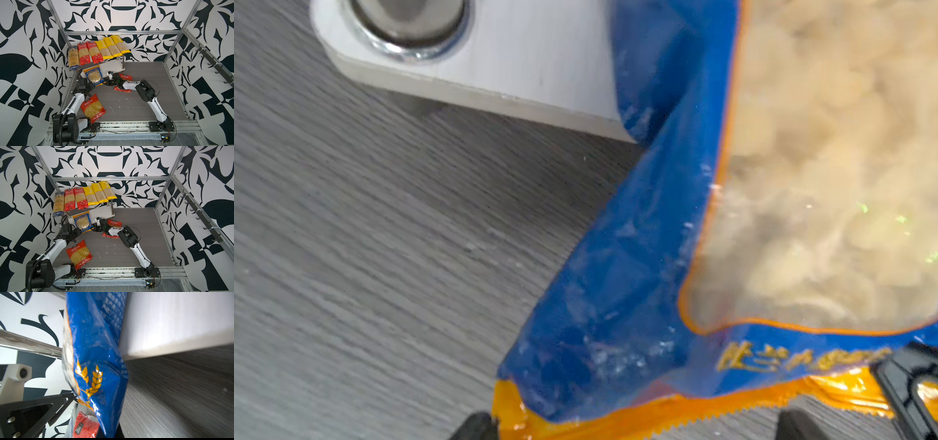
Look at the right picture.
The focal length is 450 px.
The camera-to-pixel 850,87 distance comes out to 96 millimetres.
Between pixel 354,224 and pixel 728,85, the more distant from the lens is pixel 354,224.
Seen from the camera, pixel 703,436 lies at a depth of 204 millimetres.
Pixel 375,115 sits 171 millimetres from the camera.
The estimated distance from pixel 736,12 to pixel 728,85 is 15 millimetres.
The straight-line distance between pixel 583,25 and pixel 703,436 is 173 millimetres.
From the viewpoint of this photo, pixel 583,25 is 128 millimetres away.
